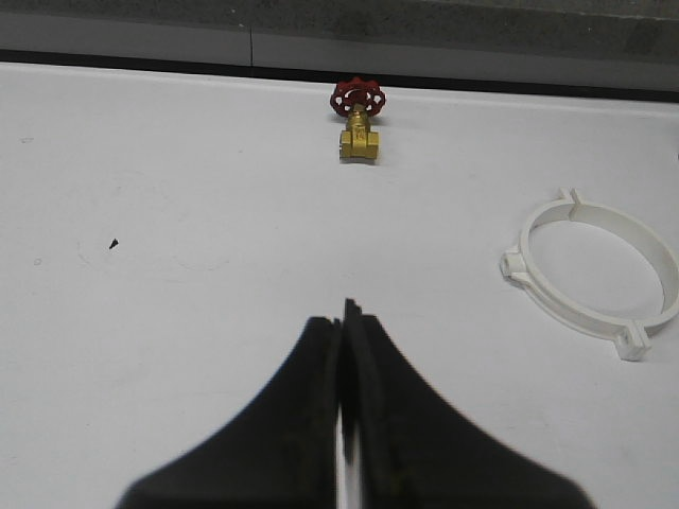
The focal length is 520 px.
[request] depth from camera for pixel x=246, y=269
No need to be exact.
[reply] 38 centimetres
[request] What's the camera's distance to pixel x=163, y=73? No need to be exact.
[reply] 53 centimetres
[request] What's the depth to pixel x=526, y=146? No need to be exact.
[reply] 50 centimetres
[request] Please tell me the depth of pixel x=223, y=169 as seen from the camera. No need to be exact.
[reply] 45 centimetres
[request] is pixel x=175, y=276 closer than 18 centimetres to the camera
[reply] No
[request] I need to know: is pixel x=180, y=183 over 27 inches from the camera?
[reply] No
